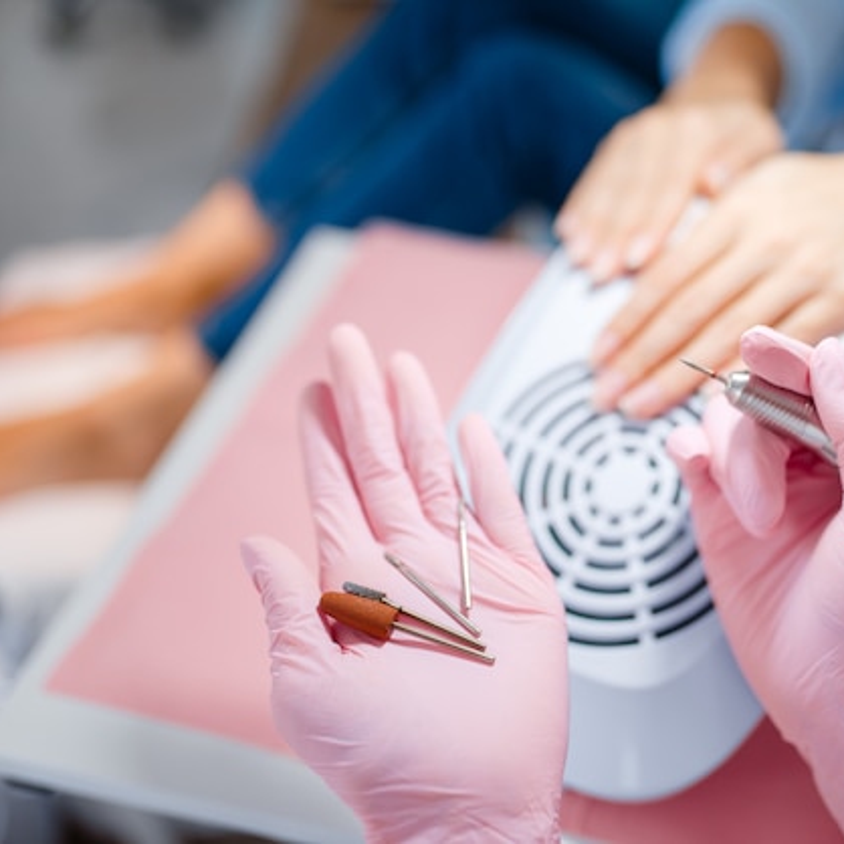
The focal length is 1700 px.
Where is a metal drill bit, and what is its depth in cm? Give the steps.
Pixel: (384, 620)
Endpoints: (320, 598), (493, 661)
Apparent size = √((493 - 320)² + (661 - 598)²) = 184 px
Physical size ≈ 5.7 cm
Distance from the camera = focal length · physical size / apparent size = 1700 · 5.7 / 184 = 52.7 cm
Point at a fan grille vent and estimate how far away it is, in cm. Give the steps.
Pixel: (606, 511)
Endpoints: (546, 376), (661, 637)
Apparent size = √((661 - 546)² + (637 - 376)²) = 285 px
Physical size ≈ 9.5 cm
Distance from the camera = focal length · physical size / apparent size = 1700 · 9.5 / 285 = 56.7 cm
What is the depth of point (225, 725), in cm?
59.4
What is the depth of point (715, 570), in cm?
56.2
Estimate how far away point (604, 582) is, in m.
0.560
